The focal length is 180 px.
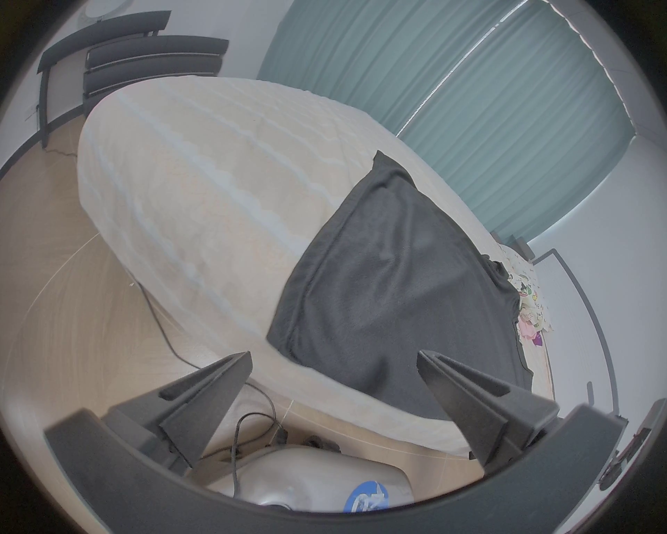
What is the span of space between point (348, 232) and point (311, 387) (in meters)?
0.151

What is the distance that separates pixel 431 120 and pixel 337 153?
5.176 ft

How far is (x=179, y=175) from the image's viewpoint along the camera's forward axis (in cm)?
10.8

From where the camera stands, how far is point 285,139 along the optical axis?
205 mm

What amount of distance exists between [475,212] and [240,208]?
202.2cm

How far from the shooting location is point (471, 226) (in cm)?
67.4

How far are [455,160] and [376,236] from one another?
5.663ft

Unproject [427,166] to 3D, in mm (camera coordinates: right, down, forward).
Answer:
(604, -641, 970)

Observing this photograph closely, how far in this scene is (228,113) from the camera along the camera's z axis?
7.07 inches

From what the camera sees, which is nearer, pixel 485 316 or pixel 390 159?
pixel 485 316

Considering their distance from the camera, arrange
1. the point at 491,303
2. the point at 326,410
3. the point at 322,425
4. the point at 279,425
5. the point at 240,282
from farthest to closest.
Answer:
the point at 322,425, the point at 279,425, the point at 491,303, the point at 326,410, the point at 240,282

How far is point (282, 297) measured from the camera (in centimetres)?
11.5

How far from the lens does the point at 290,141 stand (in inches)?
8.18

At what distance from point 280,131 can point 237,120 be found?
0.202 feet

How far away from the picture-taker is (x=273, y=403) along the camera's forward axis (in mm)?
391

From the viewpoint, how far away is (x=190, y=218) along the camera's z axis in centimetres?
10.7

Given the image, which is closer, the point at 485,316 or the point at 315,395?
the point at 315,395

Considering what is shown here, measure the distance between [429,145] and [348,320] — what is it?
1771 mm

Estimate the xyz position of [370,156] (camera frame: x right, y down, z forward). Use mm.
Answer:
(83, -237, 344)

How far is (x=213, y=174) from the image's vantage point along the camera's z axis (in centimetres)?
12.1

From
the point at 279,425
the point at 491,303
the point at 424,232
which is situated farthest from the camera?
the point at 279,425

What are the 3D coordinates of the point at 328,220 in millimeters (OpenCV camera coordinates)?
(-3, -41, 158)

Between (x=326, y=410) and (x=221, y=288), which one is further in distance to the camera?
(x=326, y=410)
